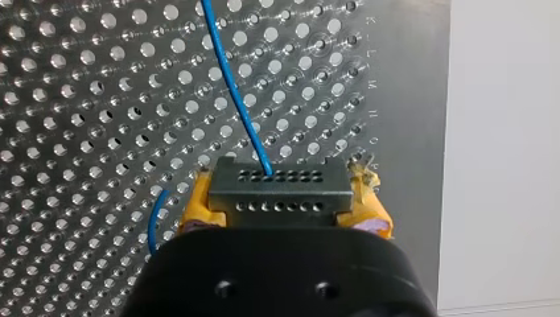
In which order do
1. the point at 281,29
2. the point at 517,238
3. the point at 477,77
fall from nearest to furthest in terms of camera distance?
the point at 281,29 → the point at 477,77 → the point at 517,238

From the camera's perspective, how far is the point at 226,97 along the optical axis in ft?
0.887

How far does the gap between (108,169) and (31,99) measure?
6.9 centimetres

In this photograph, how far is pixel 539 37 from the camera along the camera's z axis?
265mm

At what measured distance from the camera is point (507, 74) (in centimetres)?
27.4

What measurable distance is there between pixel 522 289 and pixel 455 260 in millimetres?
76

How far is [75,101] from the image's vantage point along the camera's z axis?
0.891 ft

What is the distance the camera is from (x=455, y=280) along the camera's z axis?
0.349 m

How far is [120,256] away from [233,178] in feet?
0.792

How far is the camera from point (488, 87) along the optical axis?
277 millimetres

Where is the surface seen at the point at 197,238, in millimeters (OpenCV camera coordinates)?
(-18, 16, 86)

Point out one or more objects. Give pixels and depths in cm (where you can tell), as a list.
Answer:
- blue cable (231, 78)
- grey connector (280, 181): 12.4 cm

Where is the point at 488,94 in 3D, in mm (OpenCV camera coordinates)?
(147, -48, 279)

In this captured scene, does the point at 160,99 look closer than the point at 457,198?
Yes

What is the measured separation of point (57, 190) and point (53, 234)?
0.043 m

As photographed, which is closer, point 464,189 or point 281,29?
point 281,29

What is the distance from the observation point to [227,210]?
0.395ft

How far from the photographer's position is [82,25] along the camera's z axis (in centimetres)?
25.2
